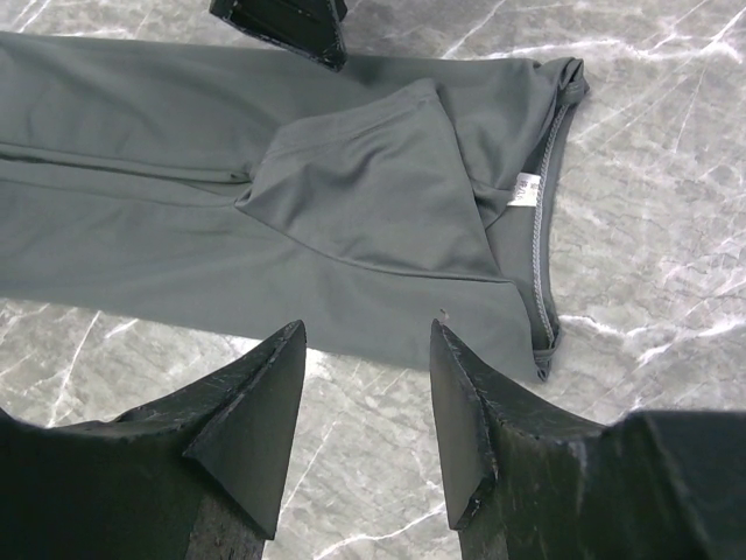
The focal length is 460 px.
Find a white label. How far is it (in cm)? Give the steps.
Location: (527, 186)
Edges: (522, 205), (527, 174)
Span in pixels = sqrt((527 - 522)^2 + (205 - 174)^2) = 31 px
Actual span ≈ 2.1 cm
Depth = focal length * actual span / span in pixels = 460 * 2.1 / 31 = 31.2 cm
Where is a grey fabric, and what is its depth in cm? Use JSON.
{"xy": [237, 191], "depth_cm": 34.2}
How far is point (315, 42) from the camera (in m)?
0.28
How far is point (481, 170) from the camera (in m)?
0.30
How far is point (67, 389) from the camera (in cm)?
35.8
